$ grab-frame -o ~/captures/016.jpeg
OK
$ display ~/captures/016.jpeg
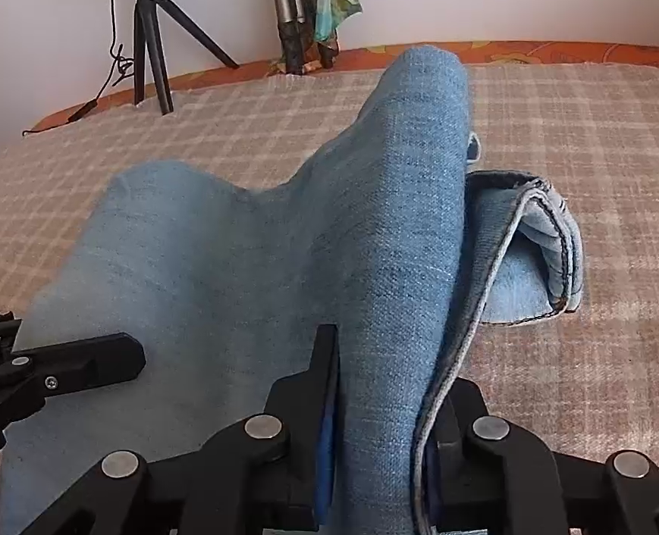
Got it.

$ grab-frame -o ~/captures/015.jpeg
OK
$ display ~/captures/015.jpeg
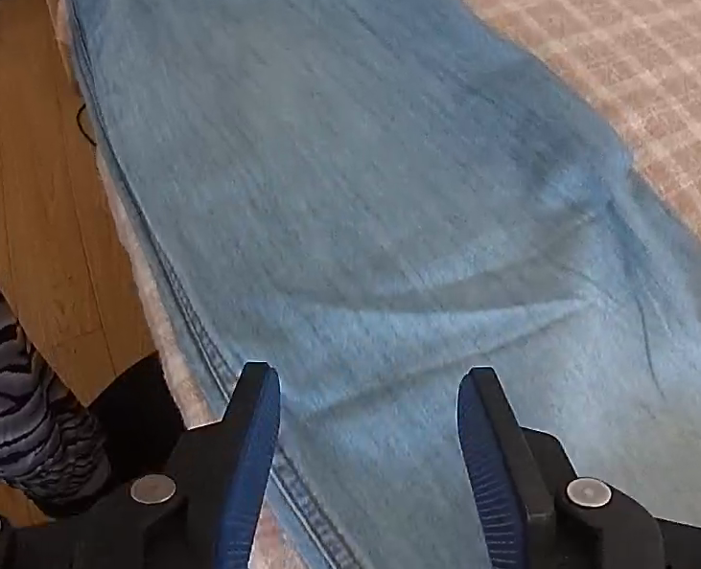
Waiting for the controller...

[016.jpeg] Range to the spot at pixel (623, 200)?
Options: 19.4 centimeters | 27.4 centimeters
27.4 centimeters

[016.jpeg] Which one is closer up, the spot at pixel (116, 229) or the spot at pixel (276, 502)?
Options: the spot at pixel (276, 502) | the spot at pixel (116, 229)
the spot at pixel (276, 502)

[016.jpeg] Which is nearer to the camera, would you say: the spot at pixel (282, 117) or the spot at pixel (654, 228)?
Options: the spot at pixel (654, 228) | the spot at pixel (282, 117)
the spot at pixel (654, 228)

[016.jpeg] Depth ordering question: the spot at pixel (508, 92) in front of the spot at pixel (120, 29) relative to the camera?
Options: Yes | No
Yes

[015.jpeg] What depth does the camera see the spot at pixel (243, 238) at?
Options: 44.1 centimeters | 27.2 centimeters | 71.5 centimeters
27.2 centimeters

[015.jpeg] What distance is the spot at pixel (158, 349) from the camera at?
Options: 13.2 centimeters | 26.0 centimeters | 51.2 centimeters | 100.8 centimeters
26.0 centimeters

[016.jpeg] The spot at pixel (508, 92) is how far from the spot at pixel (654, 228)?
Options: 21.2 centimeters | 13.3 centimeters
21.2 centimeters

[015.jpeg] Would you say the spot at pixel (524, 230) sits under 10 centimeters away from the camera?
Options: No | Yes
No

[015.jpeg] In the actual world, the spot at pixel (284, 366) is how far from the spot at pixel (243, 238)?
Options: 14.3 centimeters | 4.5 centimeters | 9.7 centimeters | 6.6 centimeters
6.6 centimeters

